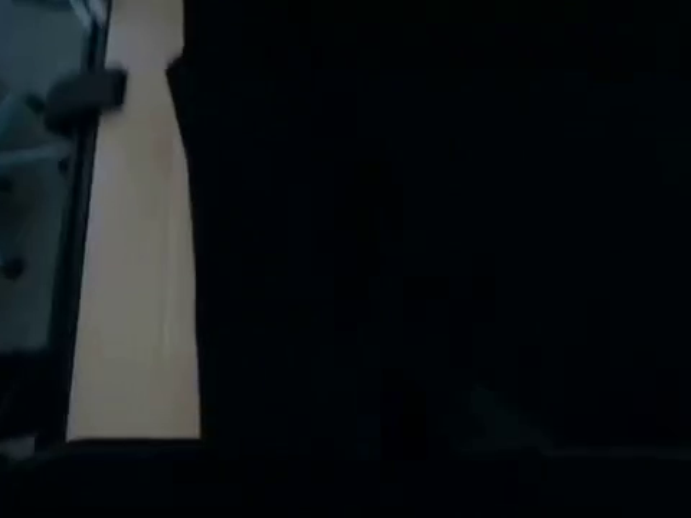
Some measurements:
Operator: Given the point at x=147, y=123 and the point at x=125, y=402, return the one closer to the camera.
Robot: point at x=125, y=402
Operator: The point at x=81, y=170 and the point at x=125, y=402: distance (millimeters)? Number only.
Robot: 134
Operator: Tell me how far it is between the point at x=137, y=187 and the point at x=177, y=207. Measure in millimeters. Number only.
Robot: 32
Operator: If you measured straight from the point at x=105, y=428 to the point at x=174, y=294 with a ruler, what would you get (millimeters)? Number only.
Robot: 70
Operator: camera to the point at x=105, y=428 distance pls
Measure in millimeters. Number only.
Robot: 213
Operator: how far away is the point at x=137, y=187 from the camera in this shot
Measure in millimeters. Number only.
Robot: 241
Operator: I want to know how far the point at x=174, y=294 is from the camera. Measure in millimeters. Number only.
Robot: 216
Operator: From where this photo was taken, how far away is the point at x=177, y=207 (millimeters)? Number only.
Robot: 228
